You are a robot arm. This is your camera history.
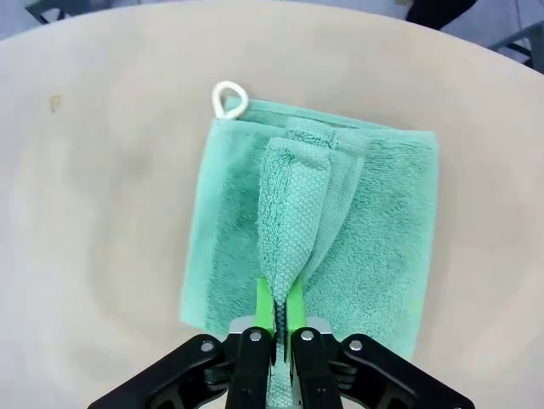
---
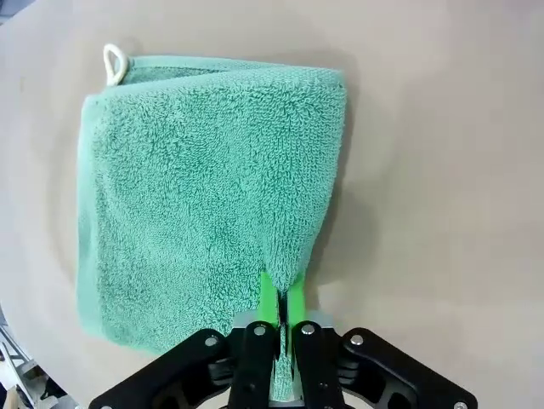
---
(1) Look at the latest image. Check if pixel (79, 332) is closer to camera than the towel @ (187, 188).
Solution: No
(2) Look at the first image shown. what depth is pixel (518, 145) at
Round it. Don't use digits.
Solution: Twenty centimetres
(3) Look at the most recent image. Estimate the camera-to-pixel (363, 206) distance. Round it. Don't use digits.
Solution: Fourteen centimetres
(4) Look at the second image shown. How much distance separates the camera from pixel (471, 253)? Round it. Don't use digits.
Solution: Thirteen centimetres
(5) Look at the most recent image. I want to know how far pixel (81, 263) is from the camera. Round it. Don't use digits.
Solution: Nineteen centimetres
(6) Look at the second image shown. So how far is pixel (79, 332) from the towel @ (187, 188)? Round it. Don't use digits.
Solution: Twenty-eight centimetres
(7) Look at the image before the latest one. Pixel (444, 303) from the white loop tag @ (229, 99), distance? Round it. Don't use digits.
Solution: Twenty-four centimetres
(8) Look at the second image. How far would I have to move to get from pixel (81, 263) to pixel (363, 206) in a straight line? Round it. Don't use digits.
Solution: Nineteen centimetres
